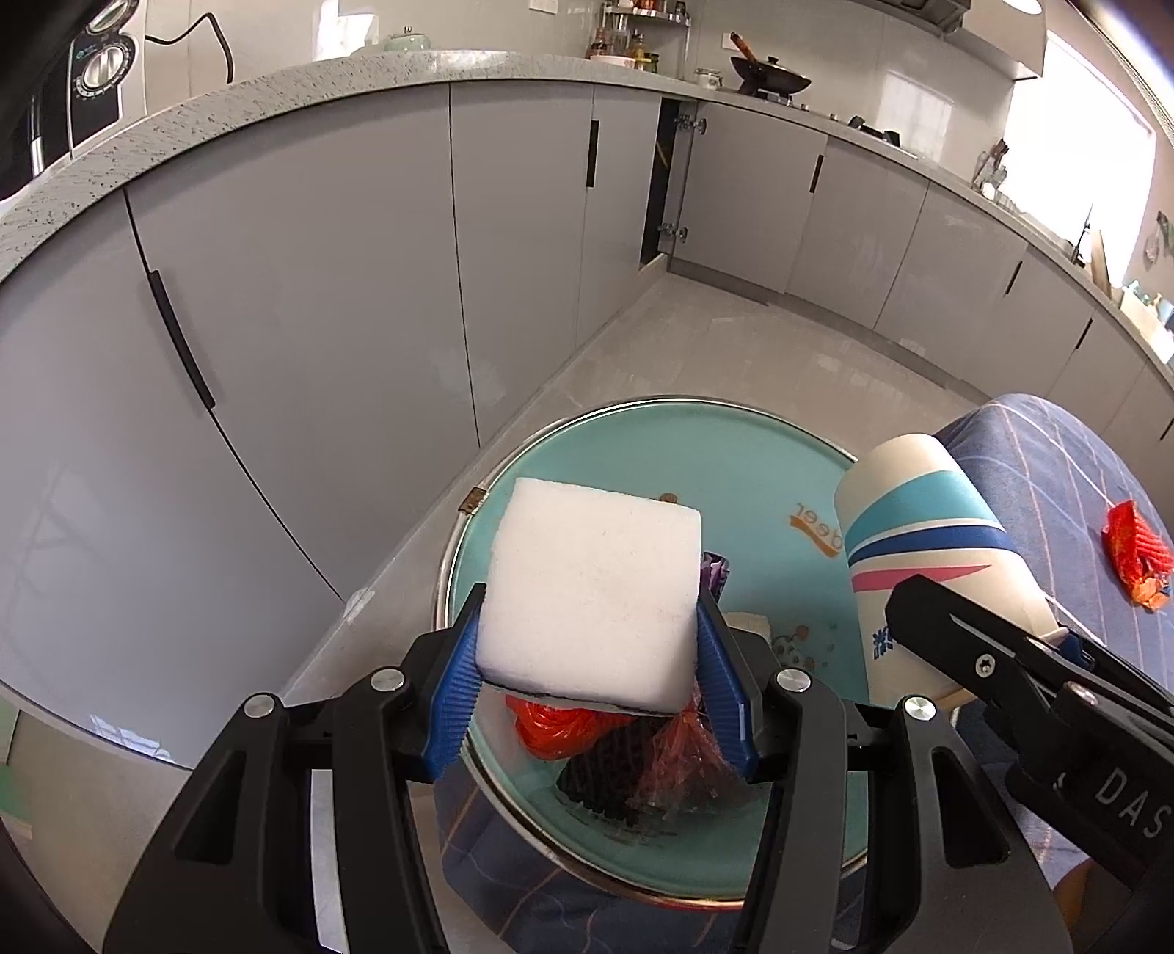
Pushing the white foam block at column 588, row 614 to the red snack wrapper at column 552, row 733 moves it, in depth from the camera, farther
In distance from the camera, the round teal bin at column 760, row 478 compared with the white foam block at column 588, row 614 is farther.
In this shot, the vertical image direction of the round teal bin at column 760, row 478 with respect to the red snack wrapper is up.
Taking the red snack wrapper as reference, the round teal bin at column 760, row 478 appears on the right side in the photo.
